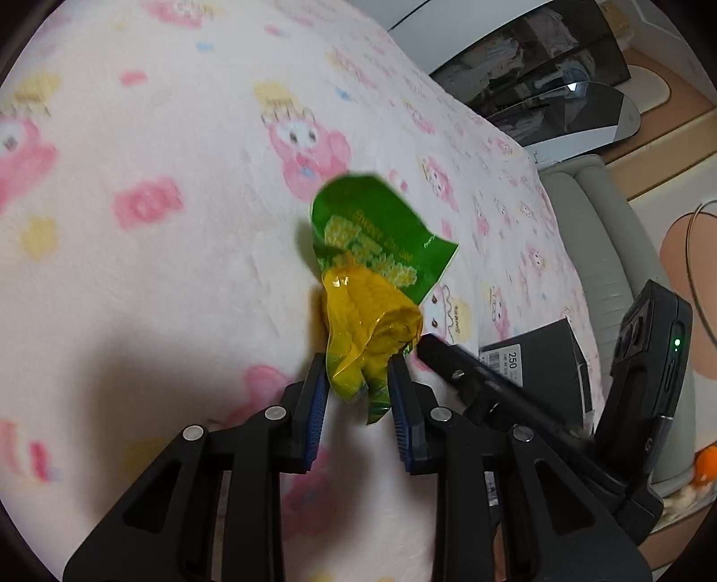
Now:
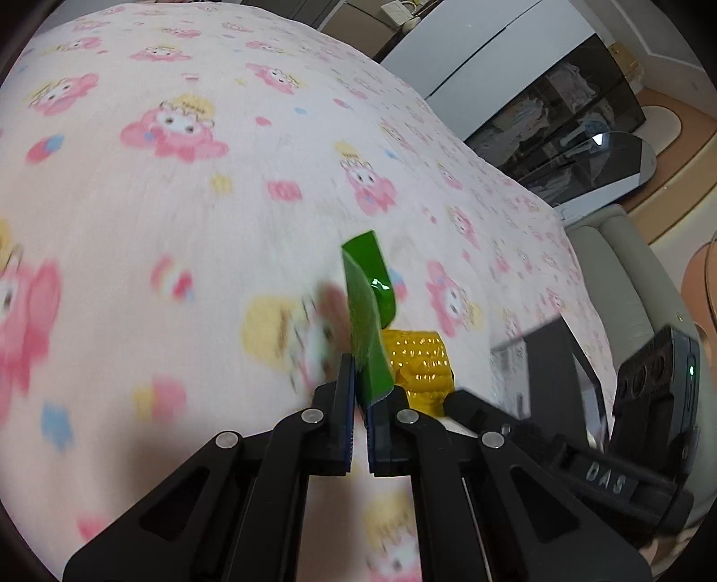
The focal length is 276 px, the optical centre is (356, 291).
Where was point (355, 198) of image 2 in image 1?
[283, 176]
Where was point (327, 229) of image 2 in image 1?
[229, 256]
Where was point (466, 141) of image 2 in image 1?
[431, 76]
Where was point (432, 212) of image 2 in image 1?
[402, 174]
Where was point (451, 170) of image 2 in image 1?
[419, 109]
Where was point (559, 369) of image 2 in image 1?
[560, 388]
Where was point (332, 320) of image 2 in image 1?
hidden
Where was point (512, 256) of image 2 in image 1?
[491, 211]
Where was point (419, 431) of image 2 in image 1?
on the gripper
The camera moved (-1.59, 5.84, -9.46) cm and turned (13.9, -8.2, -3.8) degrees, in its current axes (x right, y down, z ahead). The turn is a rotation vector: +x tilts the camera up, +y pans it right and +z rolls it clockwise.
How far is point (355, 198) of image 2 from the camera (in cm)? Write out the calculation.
Same point in image 1: (283, 176)
Lens distortion: too large to triangulate
Depth ≈ 25.8 cm
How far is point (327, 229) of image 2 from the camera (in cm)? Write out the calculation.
Same point in image 1: (229, 256)
Lens distortion: too large to triangulate
Depth ≈ 21.3 cm
